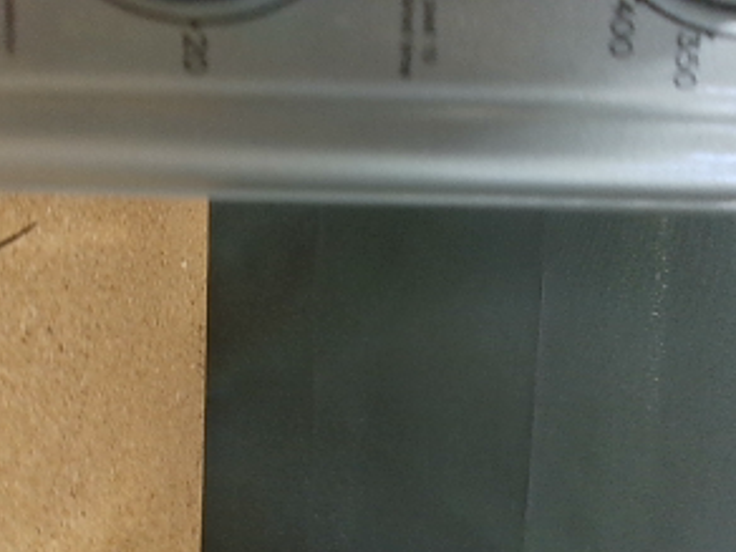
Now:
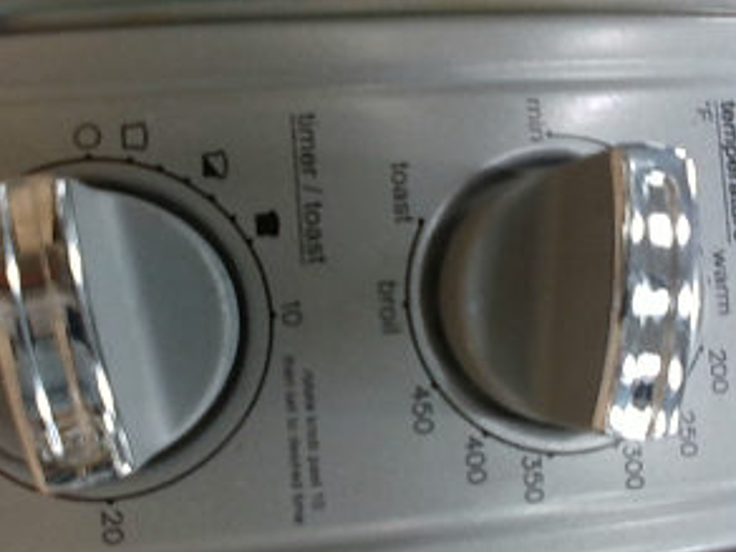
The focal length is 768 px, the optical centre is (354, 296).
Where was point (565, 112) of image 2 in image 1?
out of view
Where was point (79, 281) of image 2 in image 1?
out of view
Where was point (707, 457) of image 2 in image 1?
out of view
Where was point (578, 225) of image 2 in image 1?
out of view
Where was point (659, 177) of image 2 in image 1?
out of view
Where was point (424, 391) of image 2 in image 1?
out of view
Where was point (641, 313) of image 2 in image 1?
out of view
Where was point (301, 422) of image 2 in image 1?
out of view
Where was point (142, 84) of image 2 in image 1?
out of view
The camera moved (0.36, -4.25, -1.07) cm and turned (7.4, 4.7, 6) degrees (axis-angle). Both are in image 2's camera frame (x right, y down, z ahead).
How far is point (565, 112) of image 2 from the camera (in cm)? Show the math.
In image 1: out of view, so can't triangulate
Estimated depth ≈ 10.7 cm
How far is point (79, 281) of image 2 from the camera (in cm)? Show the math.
In image 1: out of view, so can't triangulate
Estimated depth ≈ 8.0 cm
